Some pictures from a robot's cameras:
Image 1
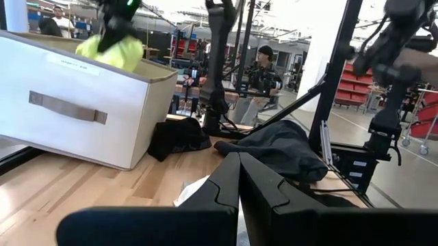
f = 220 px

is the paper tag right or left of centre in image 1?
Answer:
left
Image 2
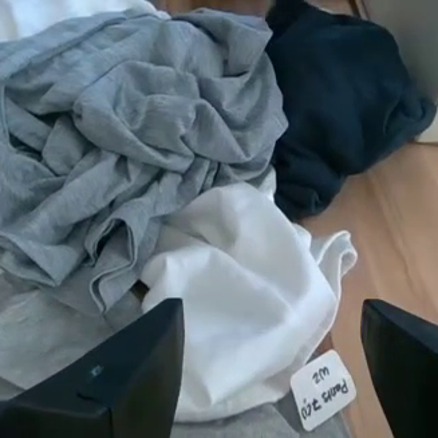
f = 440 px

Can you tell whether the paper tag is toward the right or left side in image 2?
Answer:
right
